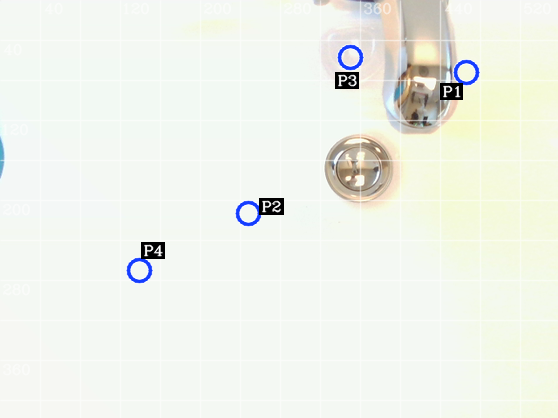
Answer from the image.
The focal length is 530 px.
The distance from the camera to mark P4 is 14.4 inches.
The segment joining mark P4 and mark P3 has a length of 8.2 inches.
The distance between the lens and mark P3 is 14.7 inches.
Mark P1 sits 14.4 inches from the camera.
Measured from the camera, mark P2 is 14.4 inches away.
